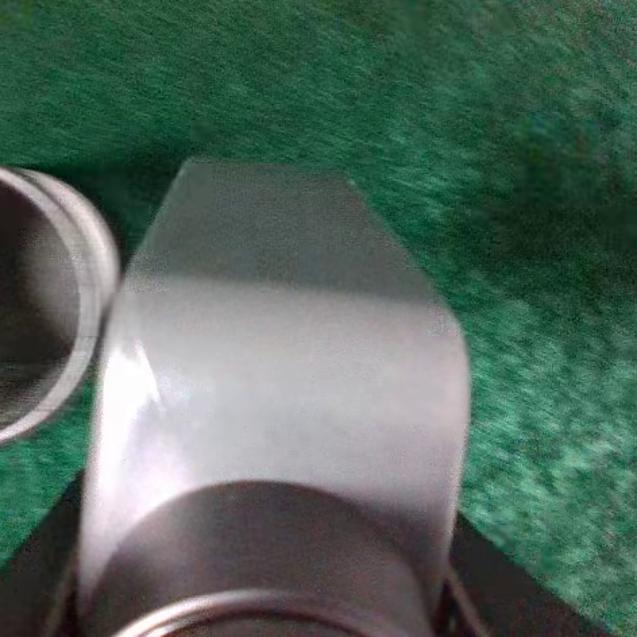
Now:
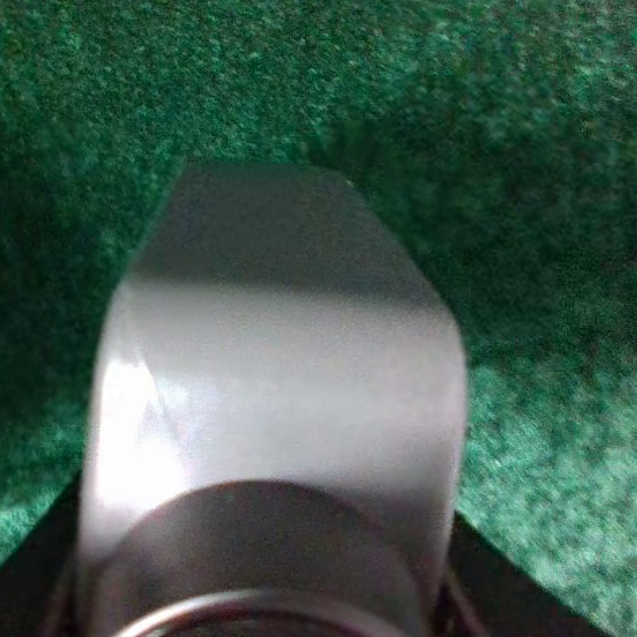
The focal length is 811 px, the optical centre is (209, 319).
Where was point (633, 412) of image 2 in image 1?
[631, 333]
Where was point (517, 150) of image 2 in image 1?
[529, 145]
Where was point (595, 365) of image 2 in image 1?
[599, 298]
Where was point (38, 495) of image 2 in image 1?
hidden
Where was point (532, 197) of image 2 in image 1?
[542, 178]
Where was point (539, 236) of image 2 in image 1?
[549, 205]
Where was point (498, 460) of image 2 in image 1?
[533, 372]
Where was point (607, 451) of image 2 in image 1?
[615, 364]
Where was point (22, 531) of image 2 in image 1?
hidden
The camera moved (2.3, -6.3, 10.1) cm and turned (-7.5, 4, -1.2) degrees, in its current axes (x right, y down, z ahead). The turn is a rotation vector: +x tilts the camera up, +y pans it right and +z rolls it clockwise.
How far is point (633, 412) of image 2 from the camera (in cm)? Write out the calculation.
Same point in image 1: (631, 333)
Lens distortion: small
With the camera's turn undone = (631, 333) rotated by (7.5, -4, 1.2) degrees = (564, 236)
Shift in y = 236 − 412 = -176 px
Pixels from centre = 236 − 319 = -83 px
Depth = (focal length × move down − pixels from centre × move ahead) / shift = (811 × (-6.3) − (-83) × 10.1) / (-176) = (-5109.3 − (-838.3)) / (-176) = -4271 / (-176) = 24.3 cm
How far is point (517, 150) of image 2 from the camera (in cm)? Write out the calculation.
Same point in image 1: (529, 145)
Lens distortion: small
With the camera's turn undone = (529, 145) rotated by (7.5, -4, 1.2) degrees = (480, 42)
Shift in y = 42 − 150 = -108 px
Pixels from centre = 42 − 319 = -277 px
Depth = (focal length × move down − pixels from centre × move ahead) / shift = (811 × (-6.3) − (-277) × 10.1) / (-108) = (-5109.3 − (-2797.7)) / (-108) = -2311.6 / (-108) = 21.4 cm
